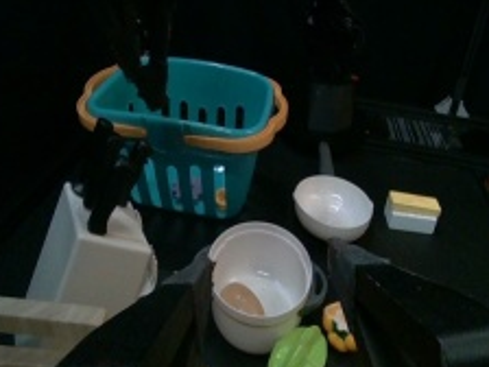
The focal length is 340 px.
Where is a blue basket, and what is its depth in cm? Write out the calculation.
Location: (204, 162)
Edges: (79, 114), (259, 150)
Size in pixels = sqrt((259 - 79)^2 + (150 - 114)^2) = 184 px
True size: about 24.1 cm
Distance from the camera = focal length * true size / size in pixels = 340 * 24.1 / 184 = 44.5 cm
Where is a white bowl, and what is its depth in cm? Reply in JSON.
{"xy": [326, 206], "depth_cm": 57.3}
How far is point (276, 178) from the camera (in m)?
0.635
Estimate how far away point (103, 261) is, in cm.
29.4
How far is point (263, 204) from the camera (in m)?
0.579
